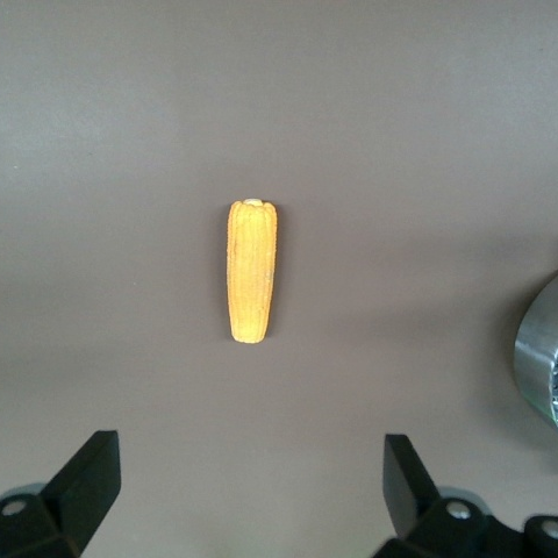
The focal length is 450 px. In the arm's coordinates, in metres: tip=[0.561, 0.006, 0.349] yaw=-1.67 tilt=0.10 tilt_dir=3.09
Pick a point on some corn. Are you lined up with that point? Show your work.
Corn: at (252, 217)
Going straight down, the gripper lands at: (270, 272)
Gap right in the picture: about -0.017 m
Gap up in the picture: about 0.058 m
Picture right, in the arm's axes = (cos(yaw), sin(yaw)) = (cos(-1.67), sin(-1.67)) = (-0.099, -0.995)
Picture up, in the arm's axes = (-sin(yaw), cos(yaw)) = (0.995, -0.099)
Move = gap right * picture right + gap up * picture up = -0.017 * (-0.099, -0.995) + 0.058 * (0.995, -0.099) = (0.059, 0.011) m
Goal = tip + move = (0.561, 0.006) + (0.059, 0.011) = (0.620, 0.017) m
Length of the move = sqrt(0.059^2 + 0.011^2) = 0.060 m
Lined up (within 0.02 m)? 0.060 >= 0.02, so no
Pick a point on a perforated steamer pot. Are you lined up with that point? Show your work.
Perforated steamer pot: at (546, 348)
Going straight down, the gripper lands at: (270, 272)
Gap right in the picture: about 0.293 m
Gap up in the picture: about -0.082 m
Picture right, in the arm's axes = (cos(yaw), sin(yaw)) = (cos(-1.67), sin(-1.67)) = (-0.099, -0.995)
Picture up, in the arm's axes = (-sin(yaw), cos(yaw)) = (0.995, -0.099)
Move = gap right * picture right + gap up * picture up = 0.293 * (-0.099, -0.995) + (-0.082) * (0.995, -0.099) = (-0.111, -0.283) m
Goal = tip + move = (0.561, 0.006) + (-0.111, -0.283) = (0.450, -0.277) m
Length of the move = sqrt((-0.111)^2 + (-0.283)^2) = 0.304 m
Lined up (within 0.02 m)? 0.304 >= 0.02, so no
